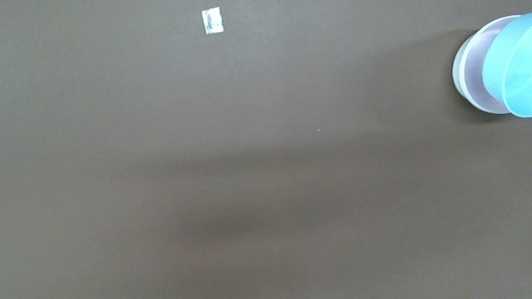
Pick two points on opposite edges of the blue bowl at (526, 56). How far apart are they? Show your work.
Actual size ≈ 11.8 cm
Edges: (527, 14), (527, 117)
Size in pixels = 117 - 14 = 103 px
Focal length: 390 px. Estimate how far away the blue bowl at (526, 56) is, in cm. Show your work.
Distance from the camera = focal length × actual size / size in pixels = 390 × 11.8 / 103 = 44.7 cm
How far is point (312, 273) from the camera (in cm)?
62.9
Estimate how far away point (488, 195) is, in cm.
59.0
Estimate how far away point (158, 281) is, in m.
0.64
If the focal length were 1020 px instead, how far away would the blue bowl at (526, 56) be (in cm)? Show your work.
Distance from the camera = focal length × actual size / size in pixels = 1020 × 11.8 / 103 = 116.9 cm
